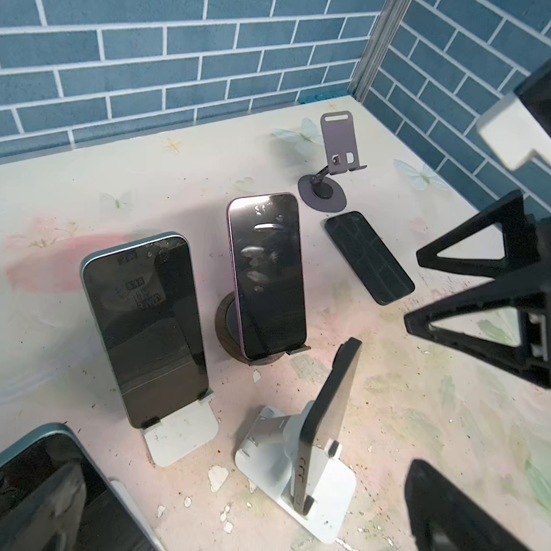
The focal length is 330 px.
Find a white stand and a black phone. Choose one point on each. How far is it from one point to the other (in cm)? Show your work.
White stand: at (188, 428), depth ≈ 30.7 cm
Black phone: at (385, 279), depth ≈ 45.8 cm
Difference across the image ≈ 28.4 cm
Depth difference = 45.8 - 30.7 = 15.1 cm
Distance = sqrt(difference across the image^2 + depth difference^2) = sqrt(28.4^2 + 15.1^2) = 32.2 cm
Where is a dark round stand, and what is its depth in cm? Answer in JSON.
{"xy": [227, 317], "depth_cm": 37.3}
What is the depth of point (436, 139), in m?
0.68
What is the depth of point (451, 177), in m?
0.68
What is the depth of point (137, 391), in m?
0.25
